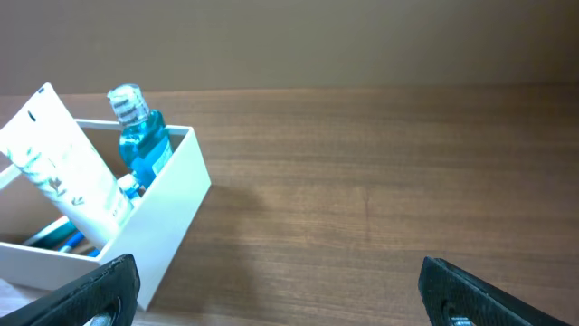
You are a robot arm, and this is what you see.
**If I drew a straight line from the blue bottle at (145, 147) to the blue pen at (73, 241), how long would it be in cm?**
roughly 15.7 cm

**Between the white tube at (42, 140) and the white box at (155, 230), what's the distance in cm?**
roughly 13.3 cm

